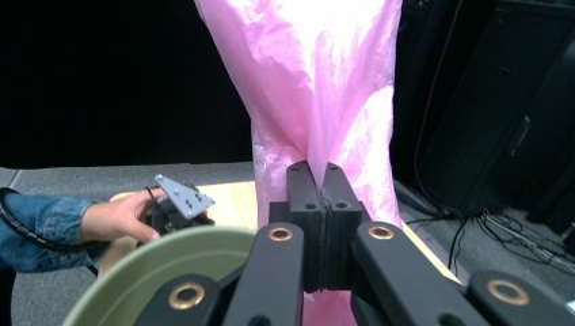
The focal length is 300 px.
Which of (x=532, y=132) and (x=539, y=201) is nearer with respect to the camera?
(x=532, y=132)

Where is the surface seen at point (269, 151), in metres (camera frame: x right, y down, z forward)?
(-0.008, -0.005, 0.129)

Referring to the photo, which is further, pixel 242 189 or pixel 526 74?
pixel 526 74

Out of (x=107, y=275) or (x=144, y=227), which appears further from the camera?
(x=144, y=227)

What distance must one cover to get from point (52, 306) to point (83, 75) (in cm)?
83.5

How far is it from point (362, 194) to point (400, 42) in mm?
1572

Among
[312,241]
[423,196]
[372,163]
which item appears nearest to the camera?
[312,241]

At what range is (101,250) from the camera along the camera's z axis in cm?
44.4

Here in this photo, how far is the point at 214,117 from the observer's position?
138.2 centimetres

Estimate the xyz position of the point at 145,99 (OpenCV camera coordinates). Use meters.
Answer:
(-0.586, -0.262, 1.219)

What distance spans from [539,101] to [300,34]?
5.381 feet

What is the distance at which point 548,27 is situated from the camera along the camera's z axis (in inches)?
46.74

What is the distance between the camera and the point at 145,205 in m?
0.422

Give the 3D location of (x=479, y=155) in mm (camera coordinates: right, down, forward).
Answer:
(985, -38, 1500)

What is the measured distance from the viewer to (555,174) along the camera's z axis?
1735 millimetres

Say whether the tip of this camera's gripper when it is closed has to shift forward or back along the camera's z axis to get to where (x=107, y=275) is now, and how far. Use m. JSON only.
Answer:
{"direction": "forward", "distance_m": 0.122}

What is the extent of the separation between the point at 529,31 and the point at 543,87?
0.794 ft

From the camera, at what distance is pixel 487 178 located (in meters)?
1.534

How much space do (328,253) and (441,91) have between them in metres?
1.716

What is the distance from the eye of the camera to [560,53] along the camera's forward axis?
1.172 meters

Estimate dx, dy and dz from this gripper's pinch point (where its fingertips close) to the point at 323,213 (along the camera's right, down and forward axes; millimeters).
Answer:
(1, 7, -32)

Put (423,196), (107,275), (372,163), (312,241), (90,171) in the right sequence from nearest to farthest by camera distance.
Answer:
(312,241) < (372,163) < (107,275) < (90,171) < (423,196)

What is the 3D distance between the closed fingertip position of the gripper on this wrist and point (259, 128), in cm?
3.3

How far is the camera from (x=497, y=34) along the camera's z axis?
1330mm

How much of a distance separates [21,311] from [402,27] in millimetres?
1925

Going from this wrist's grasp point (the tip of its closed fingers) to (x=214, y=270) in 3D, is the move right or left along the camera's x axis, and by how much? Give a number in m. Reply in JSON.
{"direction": "left", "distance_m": 0.085}

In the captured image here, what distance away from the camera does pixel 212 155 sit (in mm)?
1492
